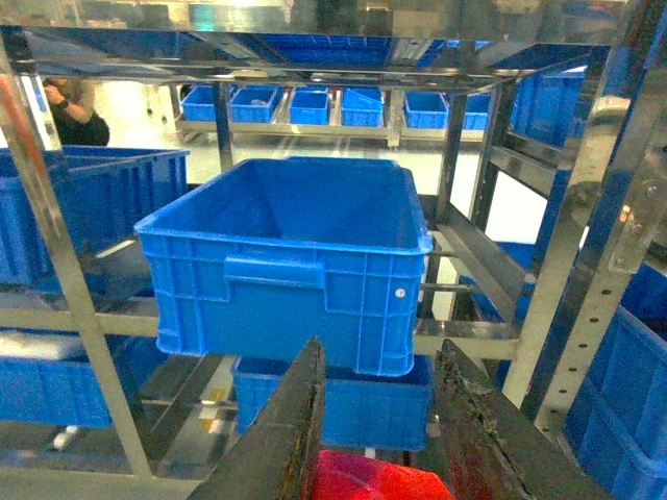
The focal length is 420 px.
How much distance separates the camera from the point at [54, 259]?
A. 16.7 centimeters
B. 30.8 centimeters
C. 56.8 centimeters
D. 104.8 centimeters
C.
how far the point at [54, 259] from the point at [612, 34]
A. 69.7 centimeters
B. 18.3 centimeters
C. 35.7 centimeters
A.
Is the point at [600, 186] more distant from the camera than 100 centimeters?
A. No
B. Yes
A.
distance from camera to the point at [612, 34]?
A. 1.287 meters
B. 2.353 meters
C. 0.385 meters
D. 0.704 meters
C.
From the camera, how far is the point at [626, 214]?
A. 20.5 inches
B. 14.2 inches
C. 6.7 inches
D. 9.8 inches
A.
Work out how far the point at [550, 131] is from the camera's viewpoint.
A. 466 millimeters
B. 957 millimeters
B.
